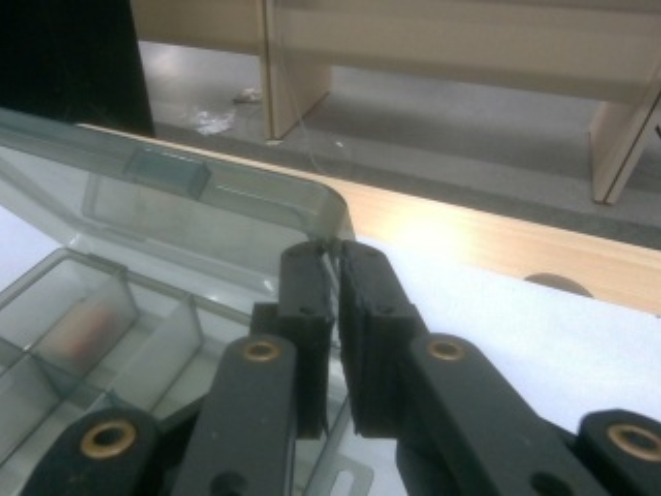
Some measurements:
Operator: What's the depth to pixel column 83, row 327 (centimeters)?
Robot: Estimated at 22.6 cm.
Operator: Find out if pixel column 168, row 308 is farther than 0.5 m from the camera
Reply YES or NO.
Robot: NO.
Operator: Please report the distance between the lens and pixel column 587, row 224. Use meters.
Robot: Estimated at 1.470 m.
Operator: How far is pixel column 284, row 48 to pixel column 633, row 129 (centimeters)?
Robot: roughly 113.6 cm
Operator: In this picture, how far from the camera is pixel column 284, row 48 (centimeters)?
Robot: That's 160.9 cm.
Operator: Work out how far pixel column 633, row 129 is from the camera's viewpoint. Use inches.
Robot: Estimated at 55.2 in.
